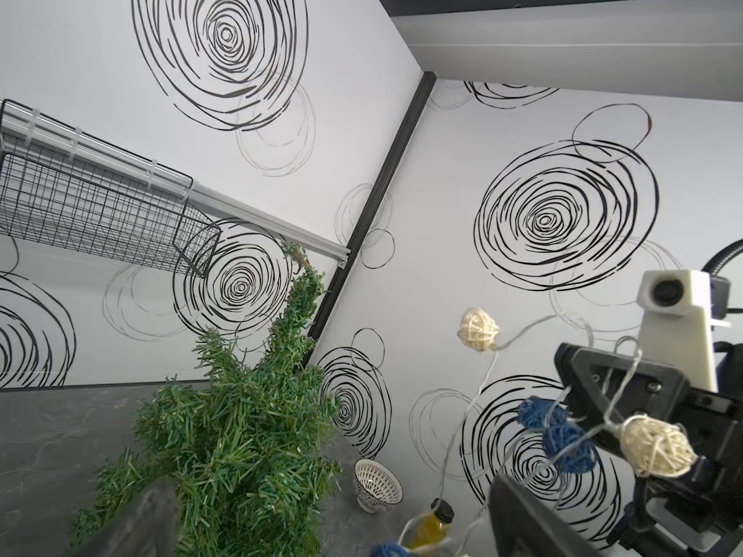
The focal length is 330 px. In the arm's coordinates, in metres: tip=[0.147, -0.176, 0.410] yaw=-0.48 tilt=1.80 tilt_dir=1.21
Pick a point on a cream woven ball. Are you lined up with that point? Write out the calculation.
Cream woven ball: at (657, 449)
Spot straight below the gripper: below the image
Error right in the image ≈ 0.201 m
Error up in the image ≈ 0.098 m
Image right, in the arm's axes = (cos(yaw), sin(yaw)) = (cos(-0.48), sin(-0.48)) = (0.887, -0.462)
Image up, in the arm's axes = (-sin(yaw), cos(yaw)) = (0.462, 0.887)
Move = error right × image right + error up × image up = 0.201 × (0.887, -0.462) + 0.098 × (0.462, 0.887) = (0.224, -0.006) m
New position = tip + move = (0.147, -0.176) + (0.224, -0.006) = (0.371, -0.182) m
Distance to move = √(0.224² + (-0.006)²) = 0.224 m
Lined up (within 0.02 m)? 0.224 ≥ 0.02, so no
